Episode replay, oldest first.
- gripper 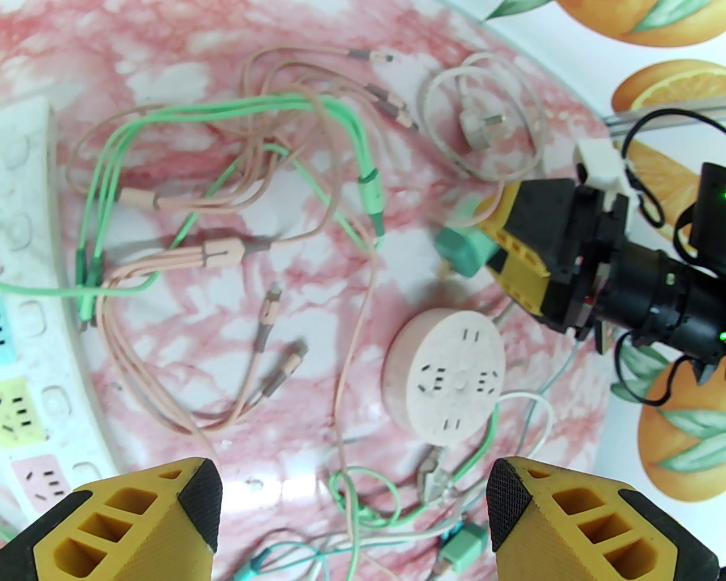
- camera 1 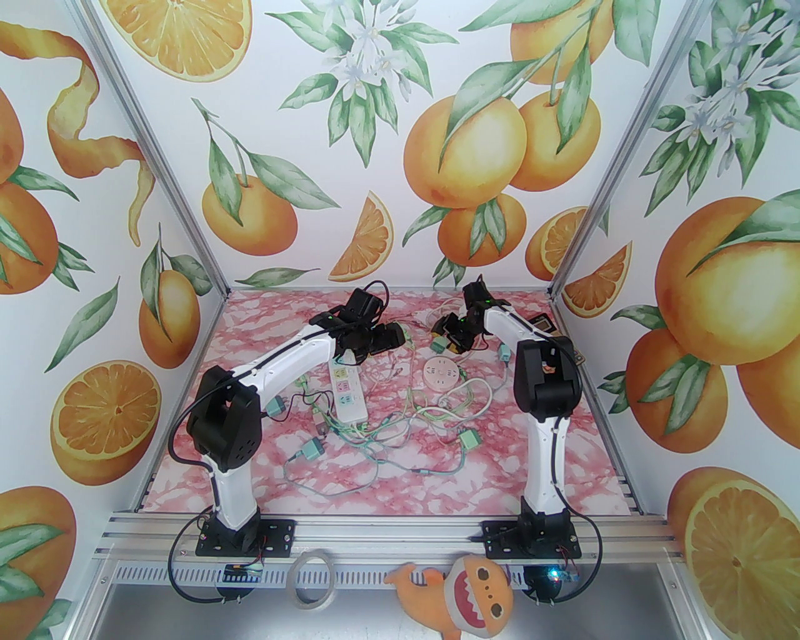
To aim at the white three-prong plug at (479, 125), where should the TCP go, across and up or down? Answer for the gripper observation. Correction is 13.0 centimetres to the right and 7.6 centimetres up.
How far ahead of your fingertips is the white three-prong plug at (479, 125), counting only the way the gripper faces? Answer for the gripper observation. Roughly 26.9 centimetres.
